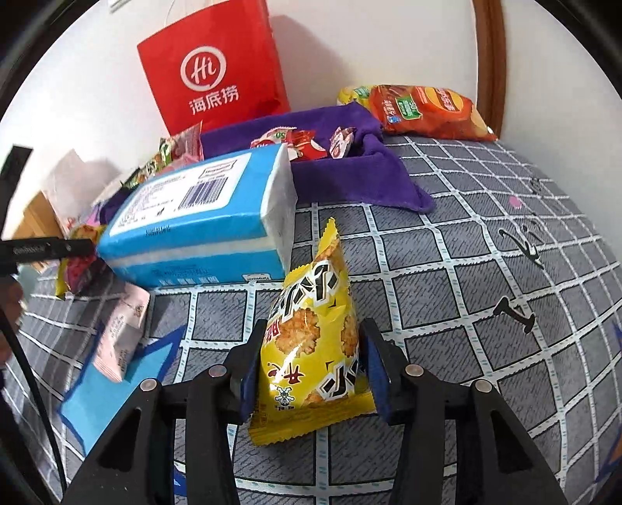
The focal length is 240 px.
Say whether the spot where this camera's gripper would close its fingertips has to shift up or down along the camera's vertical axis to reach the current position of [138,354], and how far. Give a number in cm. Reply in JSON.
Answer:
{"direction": "down", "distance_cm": 2.8}

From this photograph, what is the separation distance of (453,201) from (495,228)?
0.044 m

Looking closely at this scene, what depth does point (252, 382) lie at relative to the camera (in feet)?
0.251

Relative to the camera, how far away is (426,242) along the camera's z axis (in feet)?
0.502

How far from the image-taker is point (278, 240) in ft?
0.429

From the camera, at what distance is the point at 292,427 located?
0.079 metres

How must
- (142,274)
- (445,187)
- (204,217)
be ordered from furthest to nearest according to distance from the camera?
(445,187) > (142,274) > (204,217)

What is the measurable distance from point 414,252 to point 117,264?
0.733ft

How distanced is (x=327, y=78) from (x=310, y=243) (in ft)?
1.400

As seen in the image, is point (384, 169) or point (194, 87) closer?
point (384, 169)

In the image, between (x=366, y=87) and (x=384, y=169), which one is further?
(x=366, y=87)

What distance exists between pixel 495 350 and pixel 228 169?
196mm

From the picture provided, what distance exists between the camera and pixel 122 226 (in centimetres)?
13.3

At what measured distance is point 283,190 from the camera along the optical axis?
0.143 m

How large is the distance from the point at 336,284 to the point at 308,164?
0.127 meters

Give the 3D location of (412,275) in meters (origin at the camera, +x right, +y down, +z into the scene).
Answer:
(0.060, 0.007, 0.139)

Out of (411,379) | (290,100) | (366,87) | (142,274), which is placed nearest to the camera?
(411,379)

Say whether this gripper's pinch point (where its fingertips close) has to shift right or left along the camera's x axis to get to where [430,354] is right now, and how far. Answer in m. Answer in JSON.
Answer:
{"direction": "right", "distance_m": 0.057}

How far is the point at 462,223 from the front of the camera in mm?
158

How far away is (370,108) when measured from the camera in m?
0.295

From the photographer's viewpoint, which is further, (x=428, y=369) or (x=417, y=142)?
(x=417, y=142)

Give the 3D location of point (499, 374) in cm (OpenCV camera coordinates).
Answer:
(9.4, 5.6, 8.6)

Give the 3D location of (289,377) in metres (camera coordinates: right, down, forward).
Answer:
(-0.009, 0.040, 0.078)

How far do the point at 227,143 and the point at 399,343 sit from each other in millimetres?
368

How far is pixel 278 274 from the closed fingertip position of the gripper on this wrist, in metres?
0.042

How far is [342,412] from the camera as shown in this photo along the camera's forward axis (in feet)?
0.276

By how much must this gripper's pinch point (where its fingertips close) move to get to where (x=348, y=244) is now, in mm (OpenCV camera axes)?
(21, -50, 35)
